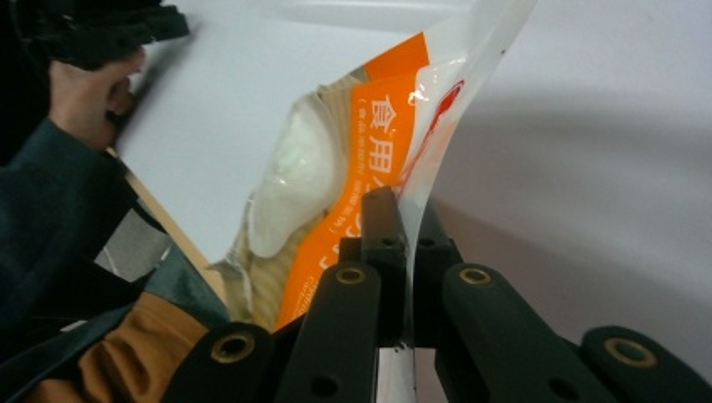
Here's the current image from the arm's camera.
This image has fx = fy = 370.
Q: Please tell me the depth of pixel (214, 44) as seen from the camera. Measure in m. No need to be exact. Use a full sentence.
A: Along the camera's viewing axis, pixel (214, 44) is 0.39m out.
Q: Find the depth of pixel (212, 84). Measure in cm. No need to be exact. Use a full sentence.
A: From where the picture was taken, pixel (212, 84) is about 35cm away.
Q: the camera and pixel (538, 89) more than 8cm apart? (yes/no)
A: Yes
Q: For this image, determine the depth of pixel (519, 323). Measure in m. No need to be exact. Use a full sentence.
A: Pixel (519, 323) has a depth from the camera of 0.06m.
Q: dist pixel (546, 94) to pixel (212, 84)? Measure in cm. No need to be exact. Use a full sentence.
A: The estimated distance from pixel (212, 84) to pixel (546, 94) is 30cm.
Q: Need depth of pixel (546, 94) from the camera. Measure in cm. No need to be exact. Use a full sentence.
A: The z-distance from the camera to pixel (546, 94) is 17cm.
